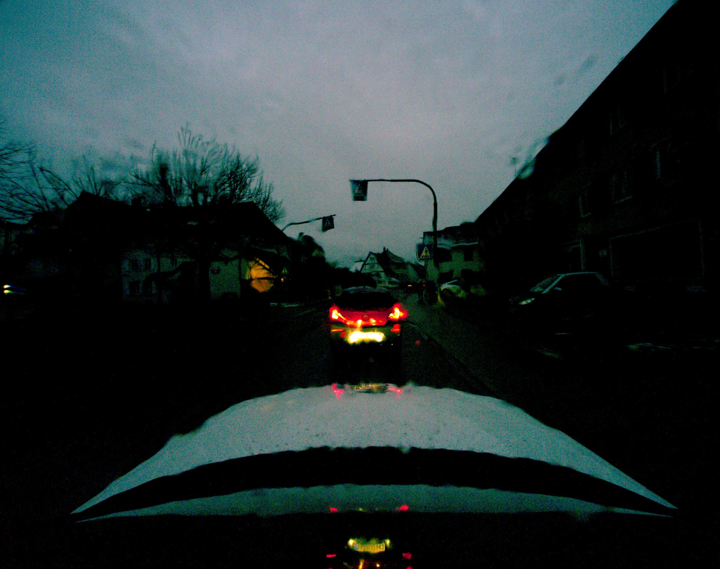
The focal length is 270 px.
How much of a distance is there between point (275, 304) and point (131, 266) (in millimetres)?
17176

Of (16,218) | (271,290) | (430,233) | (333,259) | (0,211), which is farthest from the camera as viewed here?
(430,233)

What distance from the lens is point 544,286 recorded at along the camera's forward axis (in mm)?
7538

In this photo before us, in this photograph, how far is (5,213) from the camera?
433 inches

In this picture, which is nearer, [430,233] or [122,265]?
[122,265]

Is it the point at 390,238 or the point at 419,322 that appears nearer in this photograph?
the point at 419,322

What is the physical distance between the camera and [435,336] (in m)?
7.41

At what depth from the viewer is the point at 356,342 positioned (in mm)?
5540

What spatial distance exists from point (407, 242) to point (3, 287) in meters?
93.8

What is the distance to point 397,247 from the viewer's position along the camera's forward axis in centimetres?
1267

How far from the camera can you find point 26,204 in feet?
36.2

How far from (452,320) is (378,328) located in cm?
526

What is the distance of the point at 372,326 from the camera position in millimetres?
5547

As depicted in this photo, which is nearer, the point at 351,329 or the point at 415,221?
the point at 351,329

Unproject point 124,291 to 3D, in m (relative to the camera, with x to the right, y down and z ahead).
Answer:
(-23.27, 0.83, 26.11)

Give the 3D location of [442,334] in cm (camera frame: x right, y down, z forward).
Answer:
(217, 141, 754)

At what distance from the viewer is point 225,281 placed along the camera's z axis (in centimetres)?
2438

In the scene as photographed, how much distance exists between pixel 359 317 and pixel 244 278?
72.2 ft

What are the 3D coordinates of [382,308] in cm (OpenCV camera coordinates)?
(38, 53, 568)

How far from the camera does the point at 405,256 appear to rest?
1257 cm

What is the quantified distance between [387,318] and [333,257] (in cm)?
2614

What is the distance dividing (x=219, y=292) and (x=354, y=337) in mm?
22838

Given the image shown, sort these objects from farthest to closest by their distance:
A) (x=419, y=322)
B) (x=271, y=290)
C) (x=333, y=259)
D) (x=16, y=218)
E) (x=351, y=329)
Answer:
(x=333, y=259) → (x=271, y=290) → (x=16, y=218) → (x=419, y=322) → (x=351, y=329)
